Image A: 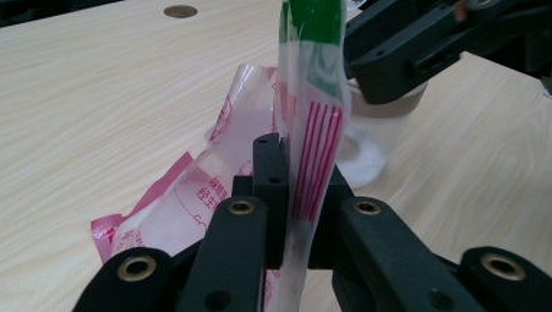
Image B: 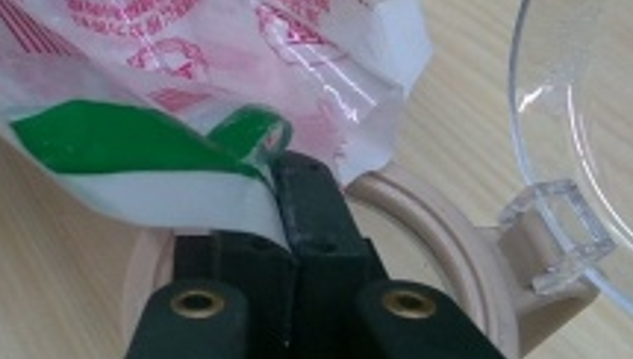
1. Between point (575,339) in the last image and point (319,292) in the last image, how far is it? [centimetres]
18.5 centimetres
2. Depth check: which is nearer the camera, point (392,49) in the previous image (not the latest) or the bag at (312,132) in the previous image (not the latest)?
the bag at (312,132) in the previous image (not the latest)
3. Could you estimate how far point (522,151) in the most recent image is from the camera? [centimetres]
13.9 centimetres
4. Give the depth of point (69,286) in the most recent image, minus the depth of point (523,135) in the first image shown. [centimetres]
-12.2 centimetres
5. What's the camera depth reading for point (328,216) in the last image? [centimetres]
8.8 centimetres
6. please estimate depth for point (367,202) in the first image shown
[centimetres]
7.8 centimetres
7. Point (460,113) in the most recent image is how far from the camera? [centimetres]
28.6 centimetres
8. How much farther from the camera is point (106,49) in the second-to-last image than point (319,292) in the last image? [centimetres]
29.1 centimetres
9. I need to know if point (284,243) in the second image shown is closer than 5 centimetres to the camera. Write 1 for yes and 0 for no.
0
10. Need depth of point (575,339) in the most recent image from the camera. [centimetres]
23.8 centimetres
